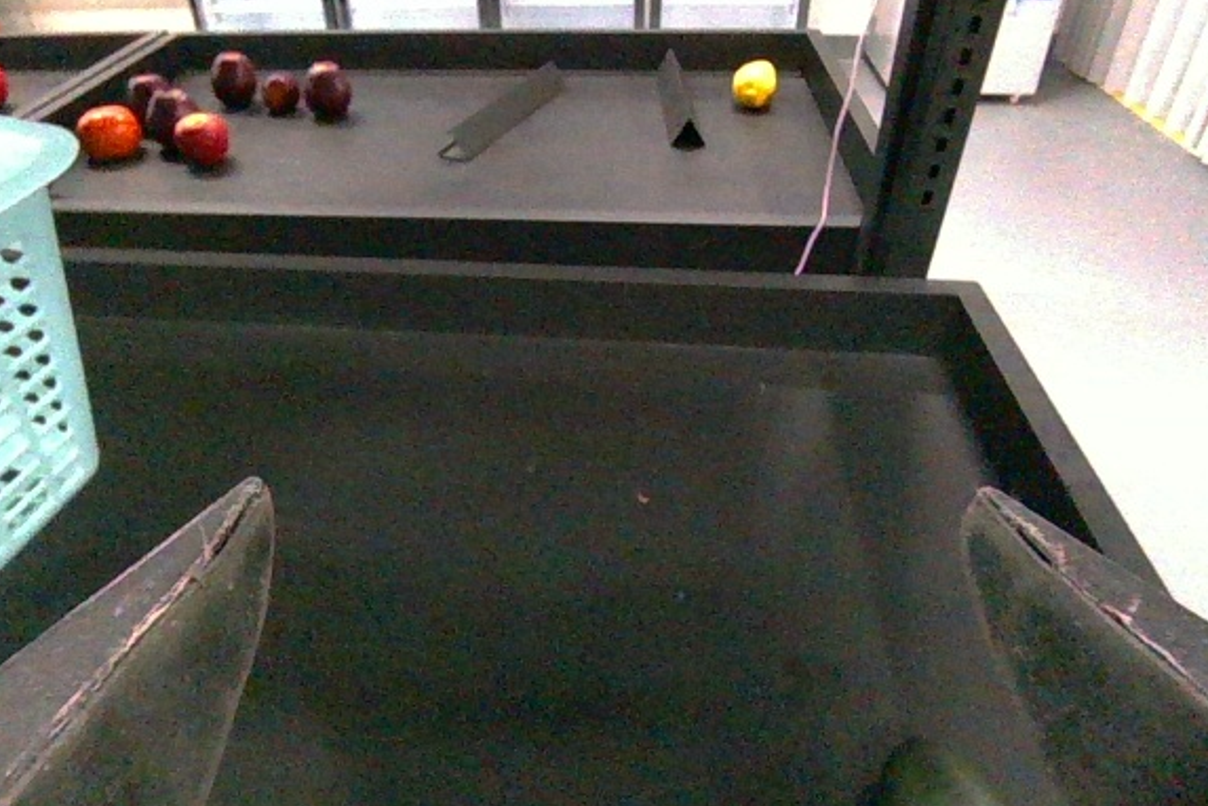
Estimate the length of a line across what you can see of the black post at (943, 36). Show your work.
True span: about 7.0 cm
Edges: (903, 24), (990, 50)
Span in pixels = sqrt((990 - 903)^2 + (50 - 24)^2) = 91 px
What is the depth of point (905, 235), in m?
0.77
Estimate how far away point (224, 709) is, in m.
0.09
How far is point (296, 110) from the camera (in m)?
1.37
